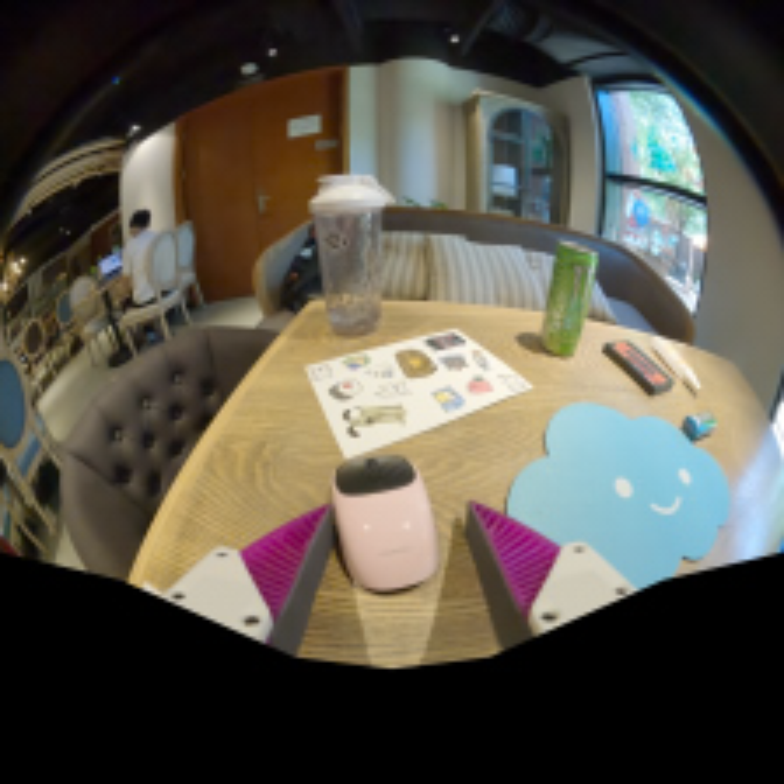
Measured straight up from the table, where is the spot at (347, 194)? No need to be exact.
Roughly 193 millimeters.
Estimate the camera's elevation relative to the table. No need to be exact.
Roughly 193 millimeters.
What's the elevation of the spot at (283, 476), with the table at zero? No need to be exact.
Roughly 0 millimeters.
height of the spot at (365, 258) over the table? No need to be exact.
Roughly 110 millimeters.
